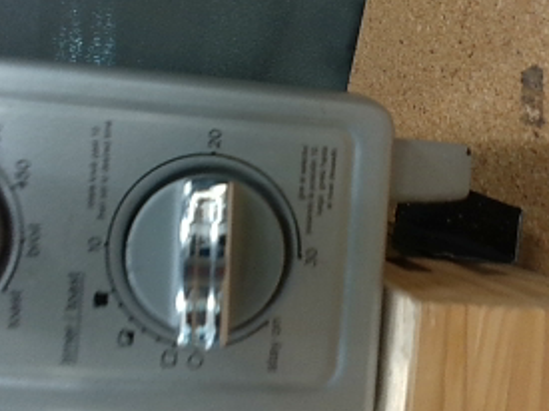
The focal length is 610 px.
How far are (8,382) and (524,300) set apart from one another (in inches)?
4.84

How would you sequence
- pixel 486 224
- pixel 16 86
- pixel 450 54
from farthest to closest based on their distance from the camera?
pixel 450 54
pixel 486 224
pixel 16 86

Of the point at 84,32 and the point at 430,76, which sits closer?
the point at 430,76

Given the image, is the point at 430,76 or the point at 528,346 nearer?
the point at 528,346

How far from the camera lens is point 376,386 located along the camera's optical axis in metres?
0.15

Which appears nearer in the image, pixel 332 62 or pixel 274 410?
pixel 274 410

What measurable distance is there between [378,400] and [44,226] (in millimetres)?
88

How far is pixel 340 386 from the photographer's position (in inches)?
5.72

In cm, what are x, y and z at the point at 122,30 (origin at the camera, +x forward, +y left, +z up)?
(39.1, 9.7, 11.2)

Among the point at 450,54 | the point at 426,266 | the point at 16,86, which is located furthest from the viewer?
the point at 450,54

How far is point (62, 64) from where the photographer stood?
0.14 m

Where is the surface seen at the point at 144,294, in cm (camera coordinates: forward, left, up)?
(13.4, 2.8, -1.9)

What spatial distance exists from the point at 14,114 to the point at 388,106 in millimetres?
232

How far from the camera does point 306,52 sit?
0.40m

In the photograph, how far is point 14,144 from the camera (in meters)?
0.13

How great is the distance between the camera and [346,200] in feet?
0.47

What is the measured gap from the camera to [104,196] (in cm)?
13.5

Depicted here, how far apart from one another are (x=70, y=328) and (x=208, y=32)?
292 millimetres

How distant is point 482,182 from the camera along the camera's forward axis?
236 mm

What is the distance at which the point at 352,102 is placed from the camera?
142 millimetres

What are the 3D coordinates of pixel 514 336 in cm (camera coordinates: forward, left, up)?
(14.6, -5.7, -3.1)

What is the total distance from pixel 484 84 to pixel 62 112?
0.17m

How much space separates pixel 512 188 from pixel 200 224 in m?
0.14
